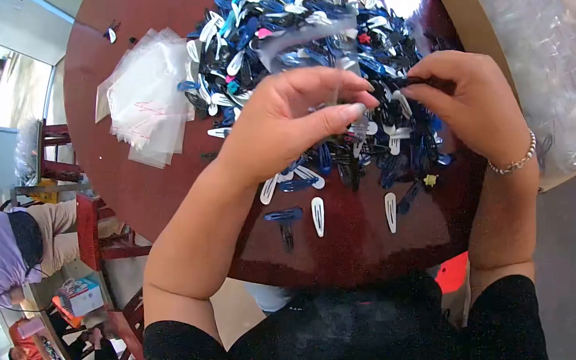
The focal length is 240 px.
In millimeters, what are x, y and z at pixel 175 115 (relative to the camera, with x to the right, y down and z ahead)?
(-158, -87, 302)

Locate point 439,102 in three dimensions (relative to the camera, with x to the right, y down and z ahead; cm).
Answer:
(11.8, -6.1, 15.5)

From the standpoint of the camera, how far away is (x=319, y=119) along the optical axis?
169 millimetres

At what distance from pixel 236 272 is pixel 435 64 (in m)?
0.35

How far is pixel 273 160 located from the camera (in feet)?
0.58

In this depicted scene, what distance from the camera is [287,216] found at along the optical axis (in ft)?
0.94

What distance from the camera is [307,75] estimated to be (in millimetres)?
172

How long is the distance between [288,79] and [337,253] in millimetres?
211

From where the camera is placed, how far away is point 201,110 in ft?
0.96

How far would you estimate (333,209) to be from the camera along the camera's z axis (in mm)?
278

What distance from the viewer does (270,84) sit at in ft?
0.57

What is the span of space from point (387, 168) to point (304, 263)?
15.6cm

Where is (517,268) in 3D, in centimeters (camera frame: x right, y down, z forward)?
(26.5, 11.3, 17.2)

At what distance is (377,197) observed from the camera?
0.885 feet

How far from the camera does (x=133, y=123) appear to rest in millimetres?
306
